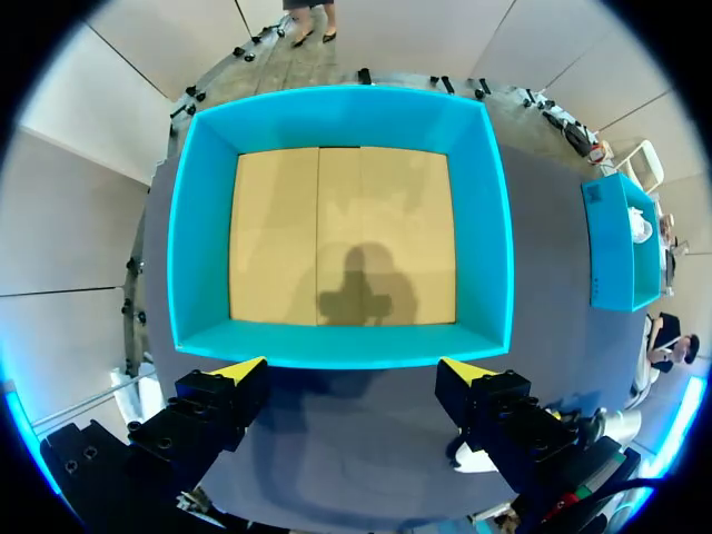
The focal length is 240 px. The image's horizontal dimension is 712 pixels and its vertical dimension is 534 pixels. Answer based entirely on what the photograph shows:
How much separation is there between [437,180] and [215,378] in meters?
0.377

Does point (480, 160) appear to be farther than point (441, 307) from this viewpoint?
No

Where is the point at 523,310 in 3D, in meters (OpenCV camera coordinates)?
(0.310, 0.070, 0.346)

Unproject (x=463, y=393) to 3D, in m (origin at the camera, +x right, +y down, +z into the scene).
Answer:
(0.042, 0.046, 0.074)

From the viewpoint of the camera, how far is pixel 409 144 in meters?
0.323

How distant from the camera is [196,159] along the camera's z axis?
0.739 ft

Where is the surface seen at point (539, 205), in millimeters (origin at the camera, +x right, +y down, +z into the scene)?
(367, -134, 347)

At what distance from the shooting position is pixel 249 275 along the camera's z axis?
0.338m

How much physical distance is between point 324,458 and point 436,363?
0.332 m

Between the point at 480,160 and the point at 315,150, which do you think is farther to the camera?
the point at 315,150

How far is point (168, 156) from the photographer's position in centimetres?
112.7

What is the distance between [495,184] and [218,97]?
187.4 centimetres

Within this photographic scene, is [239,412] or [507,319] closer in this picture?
[239,412]

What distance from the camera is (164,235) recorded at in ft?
1.119

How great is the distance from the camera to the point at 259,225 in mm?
338

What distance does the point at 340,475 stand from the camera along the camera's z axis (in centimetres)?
34.4

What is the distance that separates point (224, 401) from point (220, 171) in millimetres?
339

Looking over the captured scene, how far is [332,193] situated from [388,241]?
0.368 feet

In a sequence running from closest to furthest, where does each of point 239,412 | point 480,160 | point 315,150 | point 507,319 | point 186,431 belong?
point 186,431
point 239,412
point 507,319
point 480,160
point 315,150

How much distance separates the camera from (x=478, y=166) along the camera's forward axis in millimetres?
245

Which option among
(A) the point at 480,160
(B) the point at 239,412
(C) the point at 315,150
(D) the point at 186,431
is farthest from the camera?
(C) the point at 315,150

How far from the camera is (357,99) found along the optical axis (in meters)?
0.226

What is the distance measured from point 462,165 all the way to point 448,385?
1.030ft
